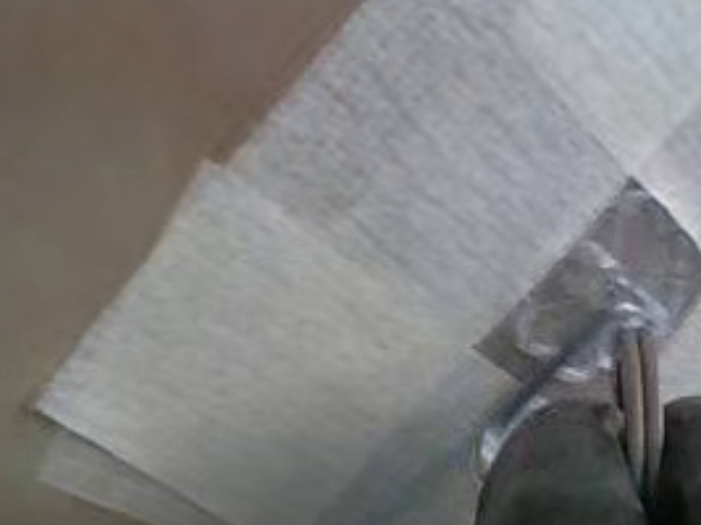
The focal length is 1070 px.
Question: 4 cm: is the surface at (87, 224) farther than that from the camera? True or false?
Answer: true

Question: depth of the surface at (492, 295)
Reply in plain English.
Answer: It's 12 cm away.

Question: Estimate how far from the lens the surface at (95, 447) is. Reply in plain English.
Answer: The surface at (95, 447) sits about 11 cm away.

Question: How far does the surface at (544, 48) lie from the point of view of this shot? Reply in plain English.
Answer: 11 cm.

